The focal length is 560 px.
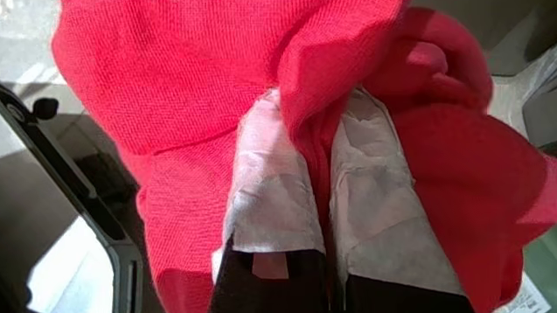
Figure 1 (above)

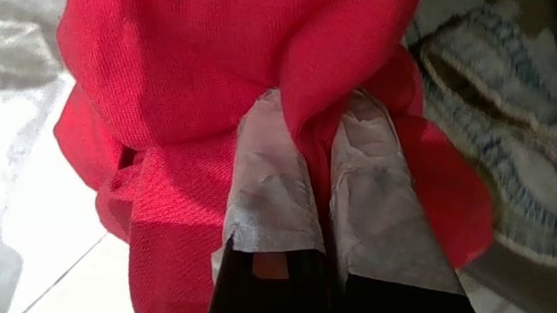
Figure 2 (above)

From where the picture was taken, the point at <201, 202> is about 123 millimeters away.
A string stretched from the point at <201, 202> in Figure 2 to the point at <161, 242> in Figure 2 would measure 13 millimeters.
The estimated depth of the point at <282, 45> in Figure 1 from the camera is 112 millimeters.
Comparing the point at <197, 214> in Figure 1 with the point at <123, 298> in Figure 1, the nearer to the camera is the point at <197, 214> in Figure 1.
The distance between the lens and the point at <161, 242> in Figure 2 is 124 millimeters.
